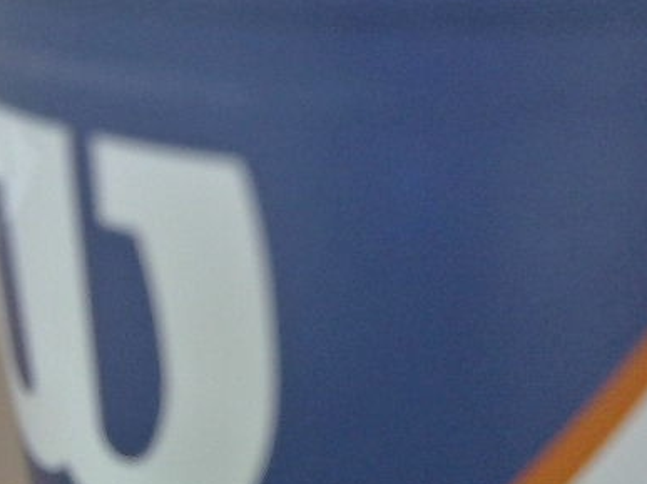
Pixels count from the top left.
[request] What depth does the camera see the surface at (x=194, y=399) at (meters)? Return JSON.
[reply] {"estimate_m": 0.170}
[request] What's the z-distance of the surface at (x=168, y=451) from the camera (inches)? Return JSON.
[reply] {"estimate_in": 6.8}
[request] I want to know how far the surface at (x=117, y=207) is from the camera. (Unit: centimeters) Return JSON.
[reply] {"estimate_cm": 18.4}
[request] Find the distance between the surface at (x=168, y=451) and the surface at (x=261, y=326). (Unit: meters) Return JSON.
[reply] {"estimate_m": 0.039}
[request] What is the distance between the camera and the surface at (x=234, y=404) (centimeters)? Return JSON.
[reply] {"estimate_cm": 16.5}
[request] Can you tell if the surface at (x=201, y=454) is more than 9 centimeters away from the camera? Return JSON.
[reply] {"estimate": true}
